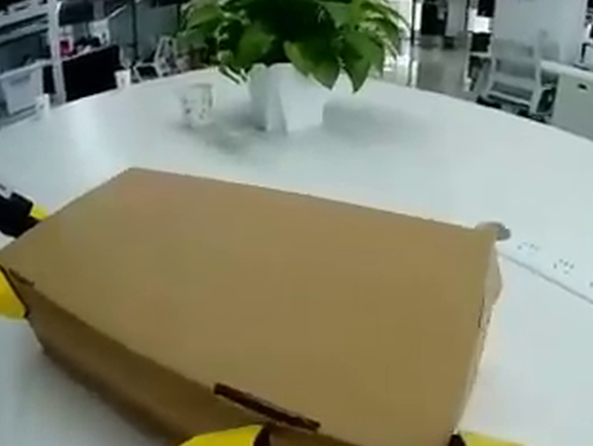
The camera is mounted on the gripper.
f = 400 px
the point at column 195, row 14 or the point at column 386, row 385 nearer to camera

The point at column 386, row 385 is closer.

Tell me how far into the scene the point at column 153, row 366 sits, measured from the camera. In inches, please.

5.4 inches from the camera.

From this vantage point, how far off is the point at column 145, row 302? In inches, please.

6.5 inches, roughly.

Please report the distance between the lens and the point at column 193, row 384. In inches, please.

Roughly 5.0 inches from the viewpoint.

Not the pixel distance, the real one: how far is the point at column 145, row 302 from the point at column 386, row 385? In inches, please.

That's roughly 4.2 inches.

